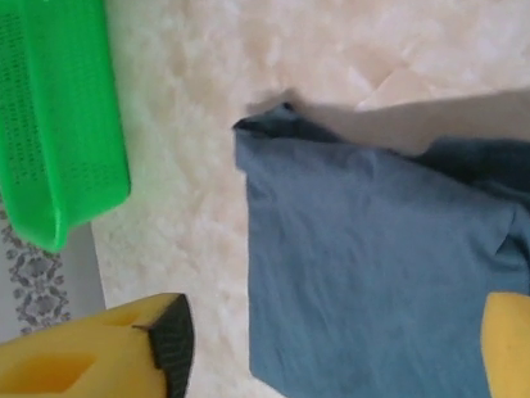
Q1. how much to nudge the hand left or right for the blue cloth located at (x=380, y=249)
A1. right: 3 centimeters

Q2. Estimate how much forward motion is left before the fingertips draw level with the blue cloth located at (x=380, y=249).
A2. 18 centimeters

